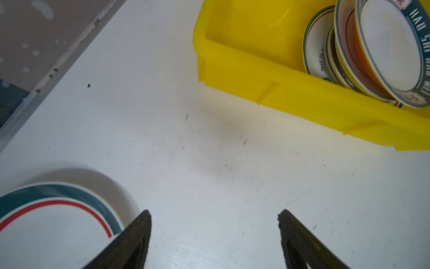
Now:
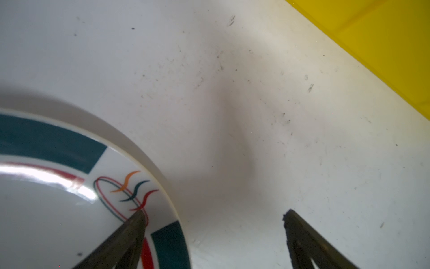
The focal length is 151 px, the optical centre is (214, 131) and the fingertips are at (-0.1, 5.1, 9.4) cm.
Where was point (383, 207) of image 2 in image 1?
[314, 214]
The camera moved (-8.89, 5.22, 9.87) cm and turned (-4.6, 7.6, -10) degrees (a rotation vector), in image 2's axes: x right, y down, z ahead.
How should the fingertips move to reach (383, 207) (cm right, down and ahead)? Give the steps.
Match in image 1: (314, 214)
Lens distortion: small
With the camera's turn undone = (314, 214) rotated by (4.6, -7.6, 10) degrees = (271, 207)
Parallax in x = 271 - 383 = -112 px
Pixels from centre = 271 - 214 = 57 px
Depth = (focal length * move right - pixels from centre * move ahead) / parallax = (151 * (-8.89) - 57 * 9.87) / (-112) = (-1342.39 - 562.59) / (-112) = -1904.98 / (-112) = 17.0 cm
Right of the camera: about 19.1 cm
Down from the camera: about 8.0 cm
From the fingertips = (right, down, depth) - fingertips = (19.1, 8.0, 17.0) - (-0.1, 5.1, 9.4) = (19.2, 2.9, 7.6) cm
Between the fingers? no
